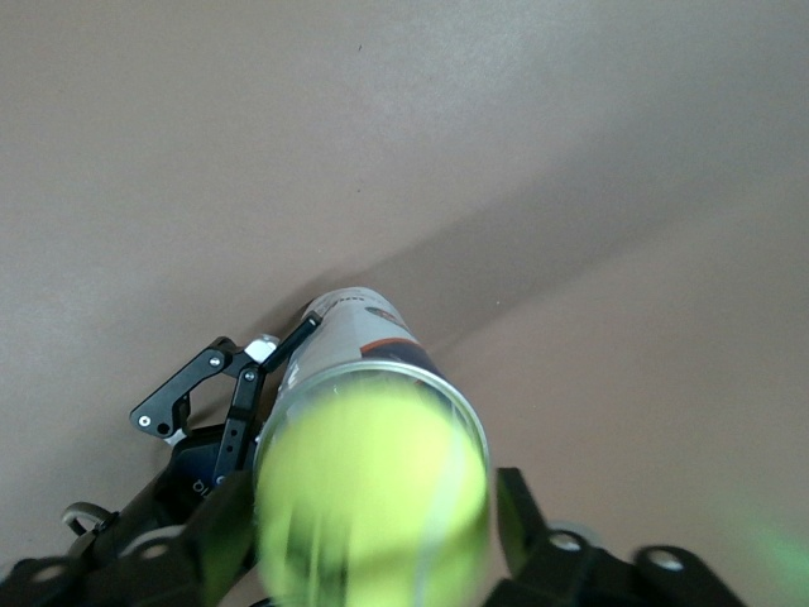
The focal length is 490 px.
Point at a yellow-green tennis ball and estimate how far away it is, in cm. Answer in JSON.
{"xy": [372, 505], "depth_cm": 12.7}
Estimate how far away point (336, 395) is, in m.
0.141
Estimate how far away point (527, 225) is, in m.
0.364
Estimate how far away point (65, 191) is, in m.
0.310
